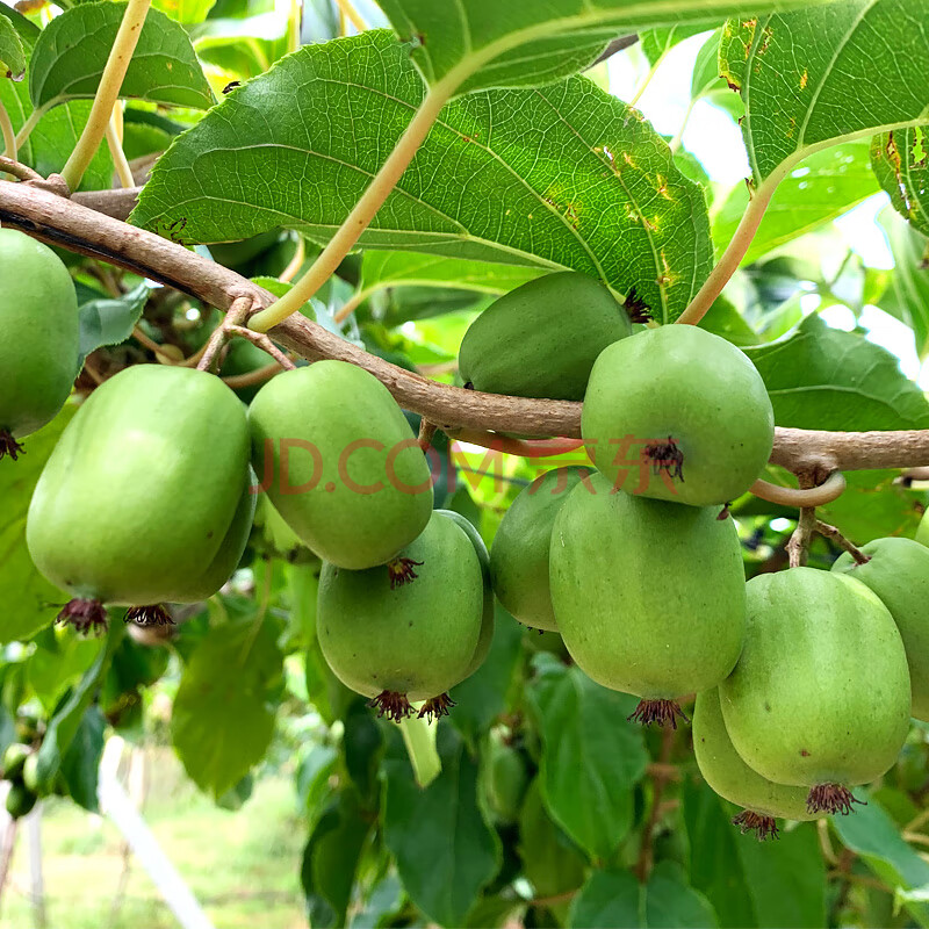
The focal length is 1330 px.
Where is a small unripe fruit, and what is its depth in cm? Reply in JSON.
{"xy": [819, 684], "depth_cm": 17.1}
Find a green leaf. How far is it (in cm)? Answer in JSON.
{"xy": [476, 152], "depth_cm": 19.3}
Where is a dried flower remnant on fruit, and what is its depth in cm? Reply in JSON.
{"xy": [657, 713], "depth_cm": 17.8}
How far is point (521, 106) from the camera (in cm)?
18.8
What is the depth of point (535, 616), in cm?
19.1
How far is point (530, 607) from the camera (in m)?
0.190
